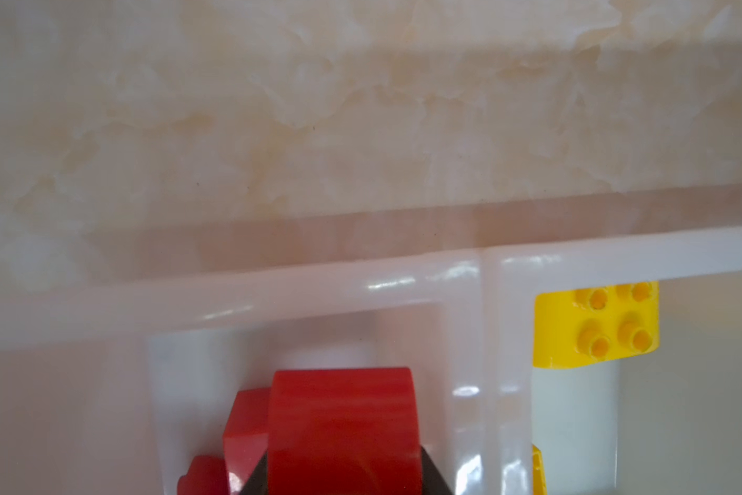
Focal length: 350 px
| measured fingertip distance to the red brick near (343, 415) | 2.9 cm |
